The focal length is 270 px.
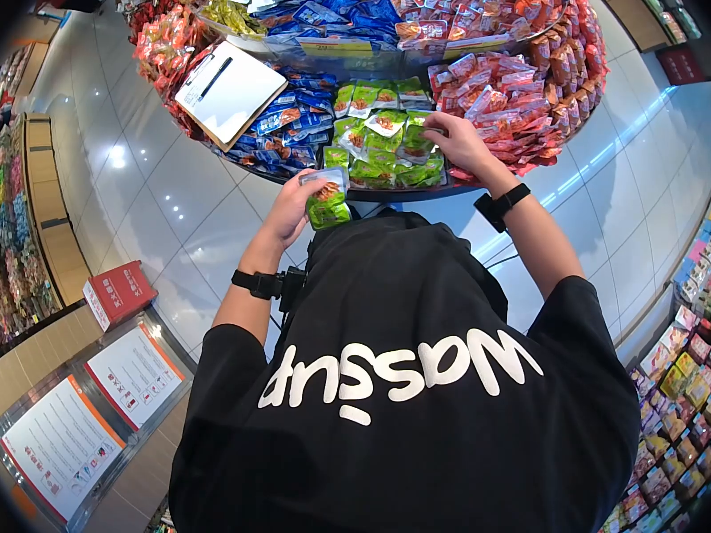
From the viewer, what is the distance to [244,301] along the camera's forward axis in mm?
360

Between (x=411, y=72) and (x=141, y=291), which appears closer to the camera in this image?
(x=411, y=72)

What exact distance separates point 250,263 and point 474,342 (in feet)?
0.992

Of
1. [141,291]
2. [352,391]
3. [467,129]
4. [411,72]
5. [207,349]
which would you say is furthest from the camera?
[141,291]

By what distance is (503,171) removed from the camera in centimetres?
35.4

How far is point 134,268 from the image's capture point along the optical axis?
150.2 cm

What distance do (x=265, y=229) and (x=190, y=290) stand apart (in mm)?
1535

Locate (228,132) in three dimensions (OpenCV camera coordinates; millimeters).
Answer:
(-298, -314, 537)

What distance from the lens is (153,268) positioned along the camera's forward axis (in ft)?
5.215

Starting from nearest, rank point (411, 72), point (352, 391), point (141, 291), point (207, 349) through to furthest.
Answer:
point (352, 391), point (207, 349), point (411, 72), point (141, 291)

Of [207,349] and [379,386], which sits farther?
[207,349]

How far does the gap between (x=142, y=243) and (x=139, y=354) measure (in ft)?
2.618

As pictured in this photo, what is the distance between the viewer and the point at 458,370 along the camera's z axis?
199 millimetres

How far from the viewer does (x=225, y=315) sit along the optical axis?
0.354m

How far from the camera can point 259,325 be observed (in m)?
0.377

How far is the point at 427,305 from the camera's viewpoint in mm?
287

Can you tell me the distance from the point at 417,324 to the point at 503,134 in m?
0.485

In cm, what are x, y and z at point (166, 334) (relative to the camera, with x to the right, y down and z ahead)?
(-145.7, 52.4, 169.7)

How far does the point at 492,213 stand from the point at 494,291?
0.129 metres

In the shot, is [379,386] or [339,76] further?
[339,76]

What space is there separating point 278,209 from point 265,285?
111 mm

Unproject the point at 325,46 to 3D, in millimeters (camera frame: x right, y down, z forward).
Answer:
(-61, -427, 403)

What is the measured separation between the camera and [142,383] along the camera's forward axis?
1.204 metres
